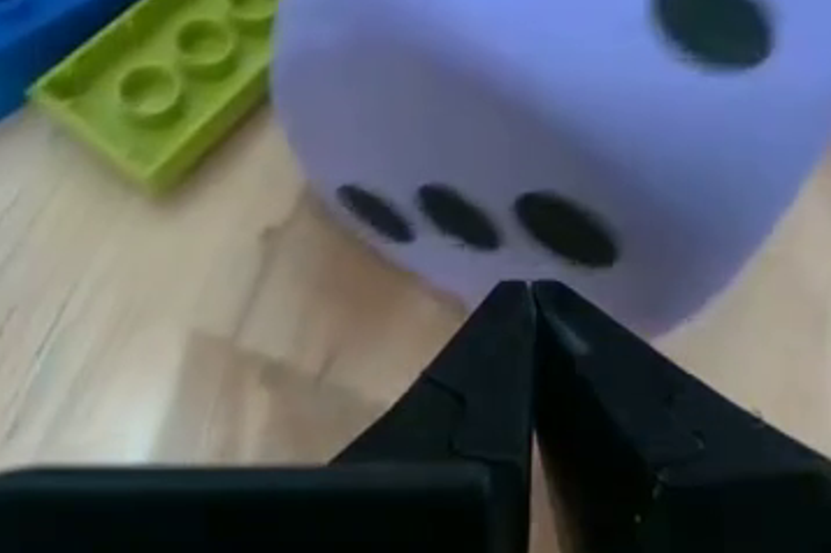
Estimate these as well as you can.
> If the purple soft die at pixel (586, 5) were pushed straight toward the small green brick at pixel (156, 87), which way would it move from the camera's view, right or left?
left
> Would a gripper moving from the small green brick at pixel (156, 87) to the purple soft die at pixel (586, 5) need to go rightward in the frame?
yes
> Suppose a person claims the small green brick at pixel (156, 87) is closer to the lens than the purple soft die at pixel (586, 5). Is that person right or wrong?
wrong
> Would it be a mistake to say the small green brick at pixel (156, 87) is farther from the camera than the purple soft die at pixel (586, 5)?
no
